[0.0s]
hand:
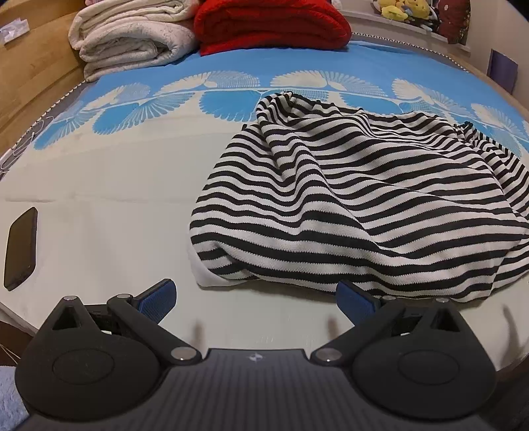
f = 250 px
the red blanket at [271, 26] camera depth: 70 centimetres
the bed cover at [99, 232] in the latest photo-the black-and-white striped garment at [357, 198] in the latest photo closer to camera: The black-and-white striped garment
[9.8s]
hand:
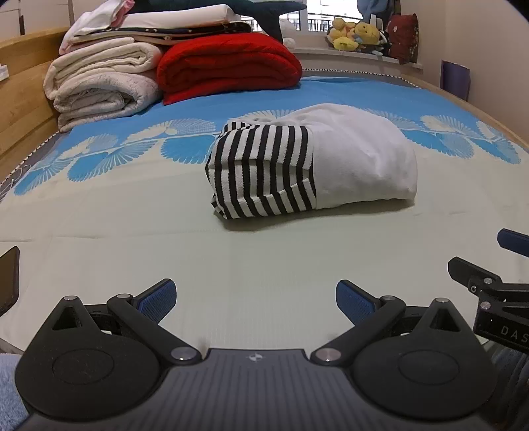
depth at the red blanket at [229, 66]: 83 centimetres
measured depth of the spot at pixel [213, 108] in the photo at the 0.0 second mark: 46 centimetres
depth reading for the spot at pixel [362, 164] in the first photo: 25 centimetres
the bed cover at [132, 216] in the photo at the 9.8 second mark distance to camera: 36 centimetres
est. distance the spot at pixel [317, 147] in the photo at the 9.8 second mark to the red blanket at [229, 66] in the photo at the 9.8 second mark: 76 centimetres
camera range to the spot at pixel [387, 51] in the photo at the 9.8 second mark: 126 centimetres
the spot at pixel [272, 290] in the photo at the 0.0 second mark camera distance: 22 centimetres
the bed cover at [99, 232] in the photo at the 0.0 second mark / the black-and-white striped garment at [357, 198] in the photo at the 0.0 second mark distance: 32 centimetres
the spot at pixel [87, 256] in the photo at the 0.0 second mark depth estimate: 26 centimetres
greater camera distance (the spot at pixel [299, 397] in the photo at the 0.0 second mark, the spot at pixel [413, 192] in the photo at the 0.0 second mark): The spot at pixel [413, 192] in the photo at the 0.0 second mark
